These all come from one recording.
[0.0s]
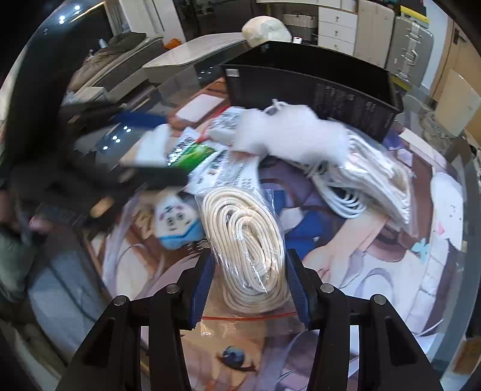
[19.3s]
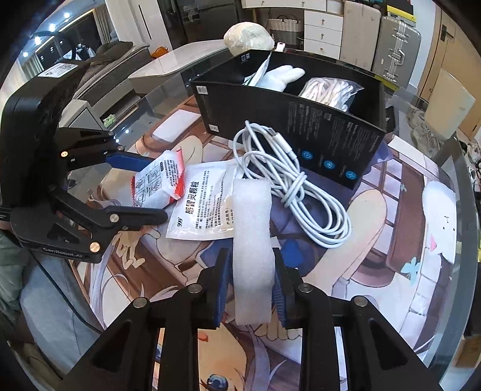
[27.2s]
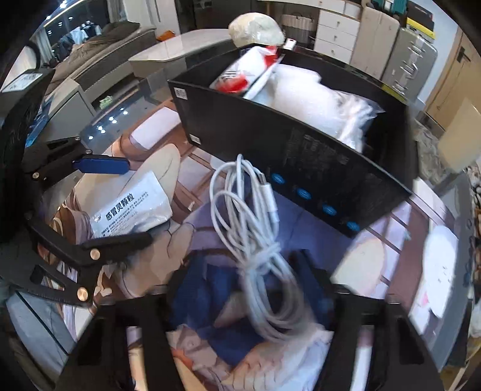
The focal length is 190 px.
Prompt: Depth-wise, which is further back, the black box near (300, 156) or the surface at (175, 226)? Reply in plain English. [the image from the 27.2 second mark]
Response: The surface at (175, 226), it's more distant.

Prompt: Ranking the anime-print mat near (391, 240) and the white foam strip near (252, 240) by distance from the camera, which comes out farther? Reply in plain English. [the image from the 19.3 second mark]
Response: The more distant is the anime-print mat.

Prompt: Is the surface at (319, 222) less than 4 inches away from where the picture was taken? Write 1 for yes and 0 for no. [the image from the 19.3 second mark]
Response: 0

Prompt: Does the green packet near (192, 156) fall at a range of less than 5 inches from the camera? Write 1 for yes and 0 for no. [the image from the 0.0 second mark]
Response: 0

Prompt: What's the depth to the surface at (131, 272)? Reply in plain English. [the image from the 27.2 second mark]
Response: Around 4.7 inches.

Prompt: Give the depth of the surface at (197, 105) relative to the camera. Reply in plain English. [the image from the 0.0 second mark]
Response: It's roughly 9.1 inches from the lens.

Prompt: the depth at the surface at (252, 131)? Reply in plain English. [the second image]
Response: It's about 5.4 inches away.

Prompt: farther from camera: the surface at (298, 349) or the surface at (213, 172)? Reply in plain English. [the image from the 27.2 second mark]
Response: Farther: the surface at (213, 172)

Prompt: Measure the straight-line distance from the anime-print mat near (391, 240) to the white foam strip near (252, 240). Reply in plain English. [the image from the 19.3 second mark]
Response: 5.0 inches or so.

